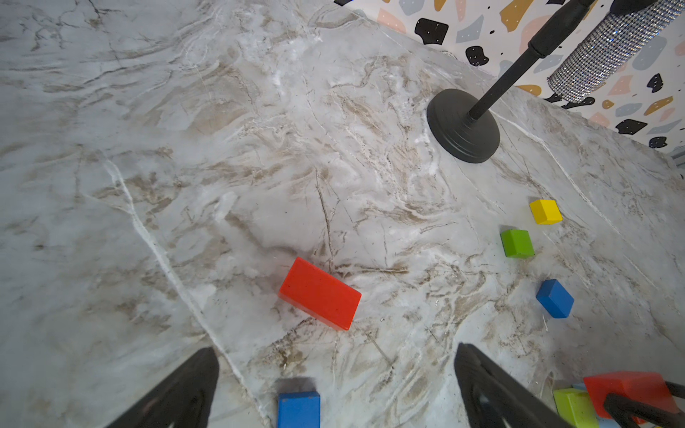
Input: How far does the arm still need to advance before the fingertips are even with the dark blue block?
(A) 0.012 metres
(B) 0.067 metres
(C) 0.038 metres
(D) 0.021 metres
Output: (C) 0.038 metres
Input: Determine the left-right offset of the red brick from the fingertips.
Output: Left 0.012 metres.
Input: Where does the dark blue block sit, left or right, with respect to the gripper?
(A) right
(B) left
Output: (B) left
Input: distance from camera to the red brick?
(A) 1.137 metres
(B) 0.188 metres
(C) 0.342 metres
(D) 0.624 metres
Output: (B) 0.188 metres
